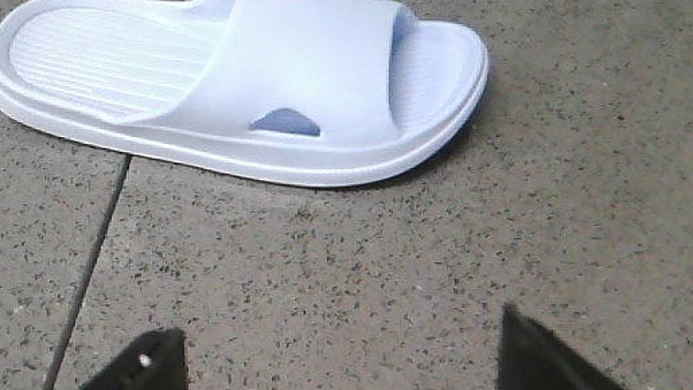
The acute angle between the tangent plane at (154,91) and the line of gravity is 85°.
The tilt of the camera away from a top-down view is 38°.
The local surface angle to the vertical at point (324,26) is 72°.
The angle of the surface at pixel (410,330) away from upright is 90°.
